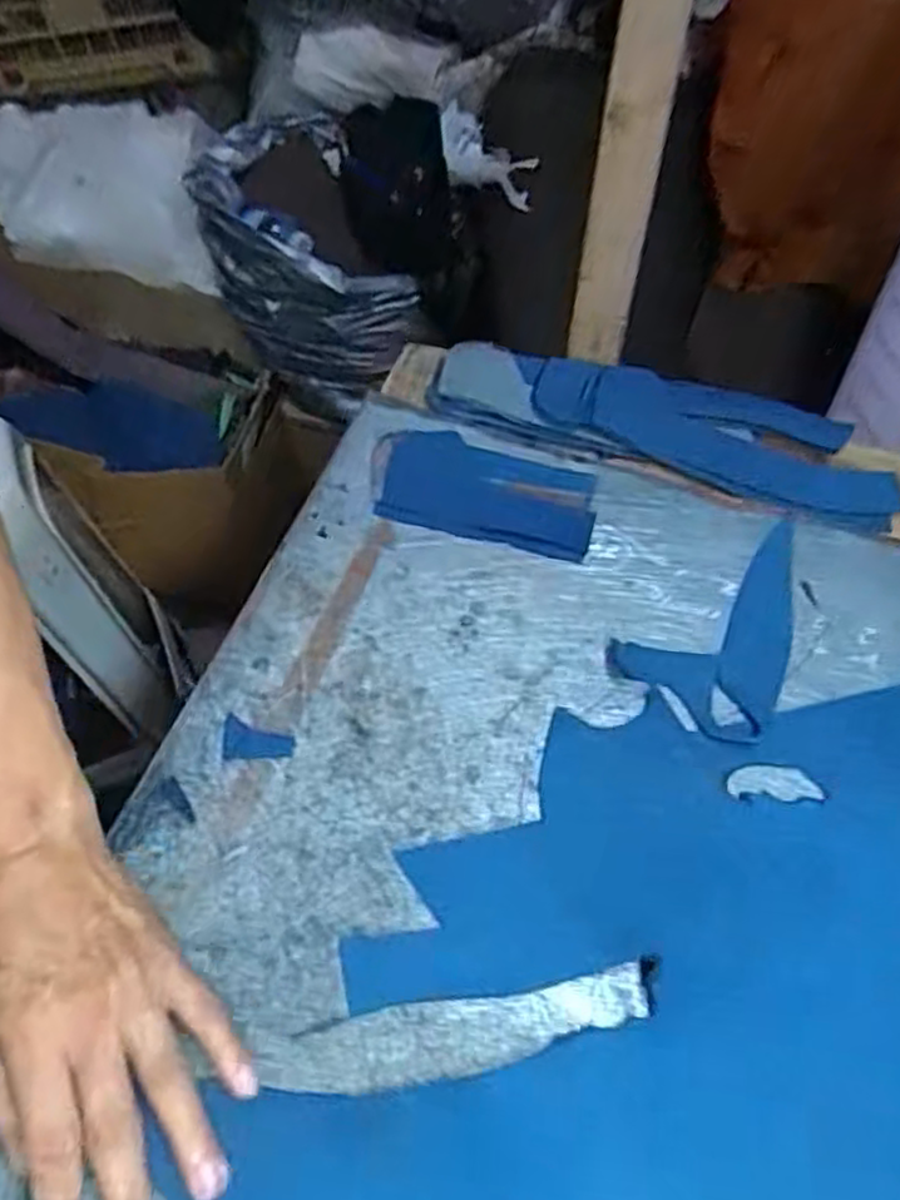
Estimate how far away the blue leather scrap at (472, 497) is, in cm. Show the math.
Edges: (384, 467), (594, 518)
Real span ≈ 14.2 cm
Span in pixels = √((594 − 384)² + (518 − 467)²) = 216 px
Focal length ≈ 870 px
Depth = focal length × real span / span in pixels = 870 × 14.2 / 216 = 57.2 cm
